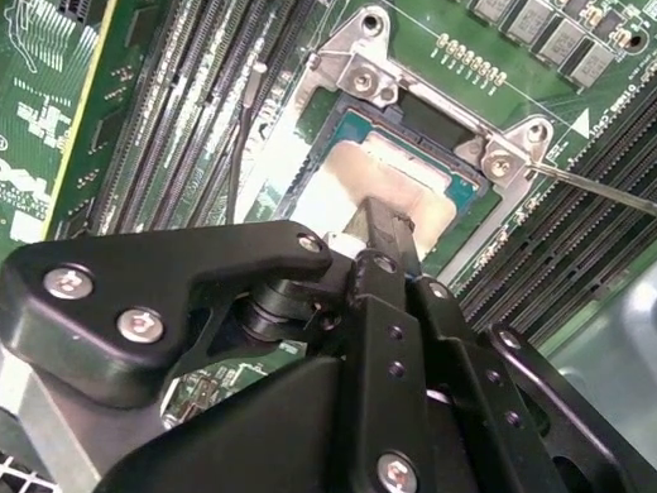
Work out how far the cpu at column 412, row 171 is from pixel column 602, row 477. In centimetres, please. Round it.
9 cm
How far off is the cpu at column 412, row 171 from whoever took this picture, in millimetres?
147 mm
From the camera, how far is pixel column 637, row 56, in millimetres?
132 mm
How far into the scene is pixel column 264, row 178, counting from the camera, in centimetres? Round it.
16 cm
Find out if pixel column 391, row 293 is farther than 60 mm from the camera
yes
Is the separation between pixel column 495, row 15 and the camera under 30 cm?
yes
